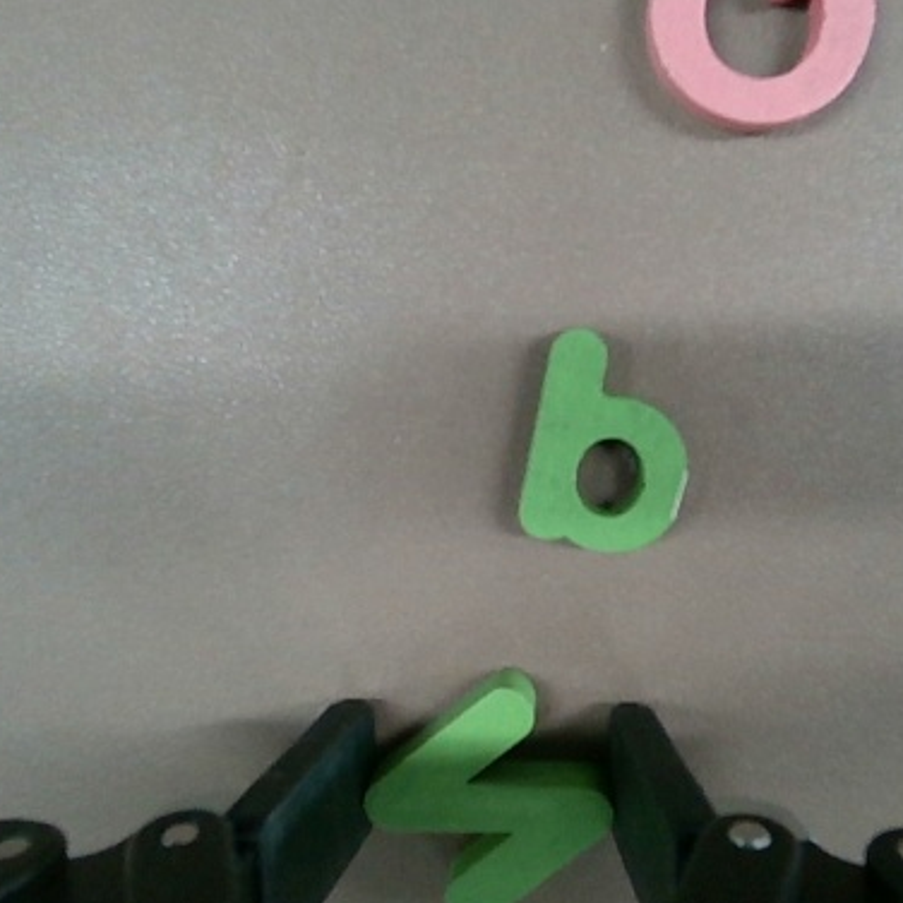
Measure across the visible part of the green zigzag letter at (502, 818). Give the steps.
Actual size ≈ 3.1 cm
Opposite edges: (429, 722), (547, 877)
Size in pixels = √((547 − 429)² + (877 − 722)²) = 195 px
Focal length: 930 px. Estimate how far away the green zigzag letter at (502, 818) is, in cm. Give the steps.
Distance = focal length × actual size ÷ size in pixels = 930 × 3.1 ÷ 195 = 14.8 cm
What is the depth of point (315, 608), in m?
0.153
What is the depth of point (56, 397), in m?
0.150
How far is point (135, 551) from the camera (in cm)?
15.2
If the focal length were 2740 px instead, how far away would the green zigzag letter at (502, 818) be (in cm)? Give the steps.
Distance = focal length × actual size ÷ size in pixels = 2740 × 3.1 ÷ 195 = 43.6 cm
